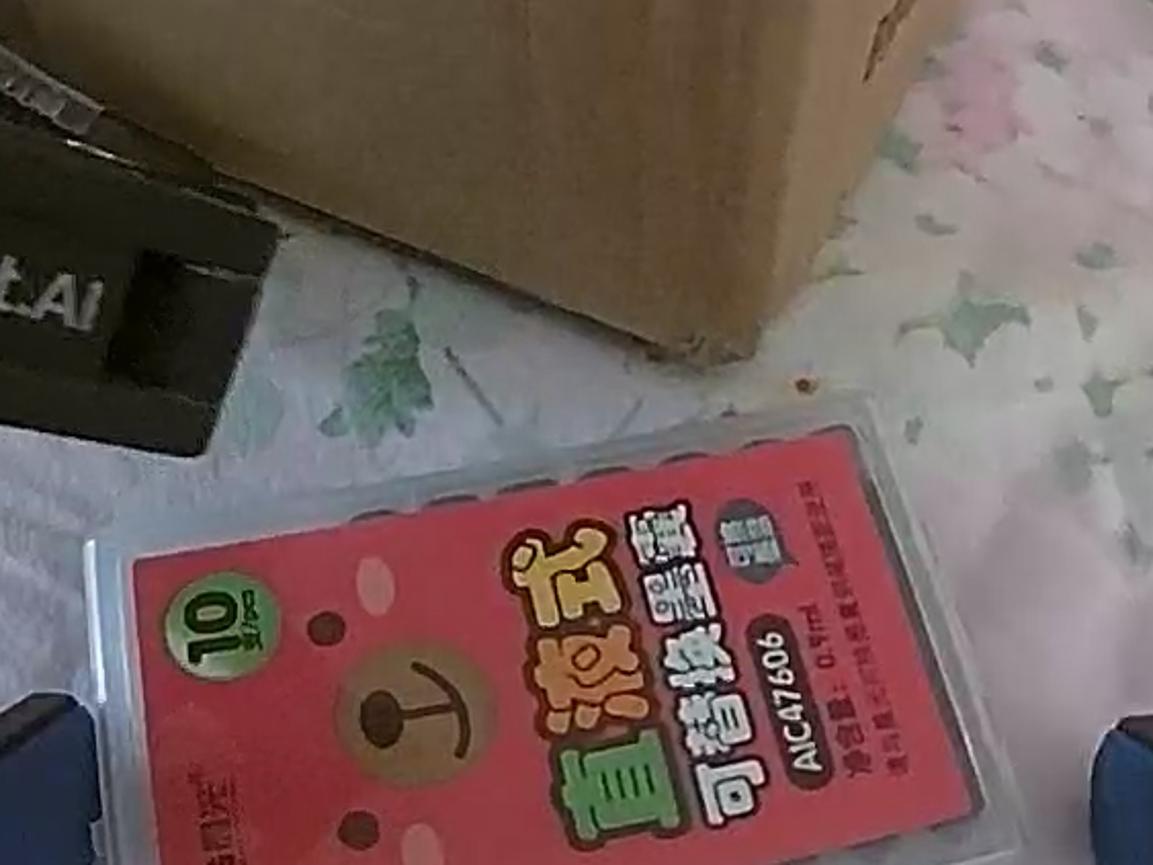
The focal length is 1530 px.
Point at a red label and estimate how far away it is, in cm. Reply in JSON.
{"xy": [556, 697], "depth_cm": 14.8}
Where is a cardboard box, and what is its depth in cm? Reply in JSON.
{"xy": [578, 31], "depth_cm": 14.1}
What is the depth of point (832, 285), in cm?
18.7
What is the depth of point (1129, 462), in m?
0.174
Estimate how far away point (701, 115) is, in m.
0.142
